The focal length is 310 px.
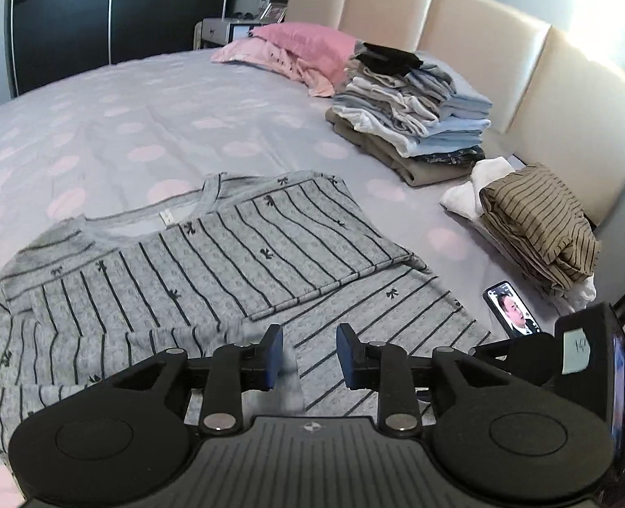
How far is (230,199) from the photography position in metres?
0.407

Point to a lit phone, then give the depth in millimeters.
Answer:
(512, 307), 365 millimeters

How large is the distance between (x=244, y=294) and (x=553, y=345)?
28.1cm

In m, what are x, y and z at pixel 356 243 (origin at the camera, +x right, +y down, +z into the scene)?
(0.054, -0.013, 0.384)

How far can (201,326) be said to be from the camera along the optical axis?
269 mm

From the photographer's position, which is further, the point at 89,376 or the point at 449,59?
the point at 449,59

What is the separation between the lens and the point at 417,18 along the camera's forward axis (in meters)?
0.919

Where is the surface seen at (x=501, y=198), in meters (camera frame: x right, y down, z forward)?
(0.274, -0.081, 0.385)

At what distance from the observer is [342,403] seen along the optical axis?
0.247m

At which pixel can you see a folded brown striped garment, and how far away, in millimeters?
(537,226), 350 millimeters

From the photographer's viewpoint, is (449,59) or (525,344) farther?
(449,59)

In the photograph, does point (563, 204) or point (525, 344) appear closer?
point (525, 344)

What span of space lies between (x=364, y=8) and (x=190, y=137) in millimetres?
1117

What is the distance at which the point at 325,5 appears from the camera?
1.172 metres

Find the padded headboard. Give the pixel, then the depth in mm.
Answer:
(475, 35), 804 mm

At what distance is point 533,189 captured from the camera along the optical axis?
0.411 m

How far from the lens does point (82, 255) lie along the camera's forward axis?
285 mm

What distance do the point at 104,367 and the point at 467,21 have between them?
134.8 cm

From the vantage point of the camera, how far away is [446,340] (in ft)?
1.027

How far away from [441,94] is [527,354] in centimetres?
42.6
